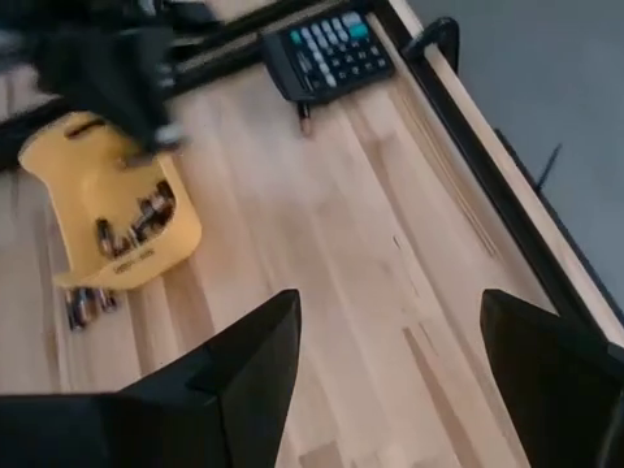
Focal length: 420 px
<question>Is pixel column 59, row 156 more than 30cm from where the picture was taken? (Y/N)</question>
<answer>Y.</answer>
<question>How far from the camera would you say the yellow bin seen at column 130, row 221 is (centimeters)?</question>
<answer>52.8cm.</answer>
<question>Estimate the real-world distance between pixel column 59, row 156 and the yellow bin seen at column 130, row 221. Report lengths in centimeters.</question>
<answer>11.0cm.</answer>
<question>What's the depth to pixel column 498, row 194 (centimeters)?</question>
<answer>42.0cm.</answer>
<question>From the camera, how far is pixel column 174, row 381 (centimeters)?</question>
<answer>6.3cm.</answer>
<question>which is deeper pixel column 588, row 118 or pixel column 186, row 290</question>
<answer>Pixel column 588, row 118.</answer>
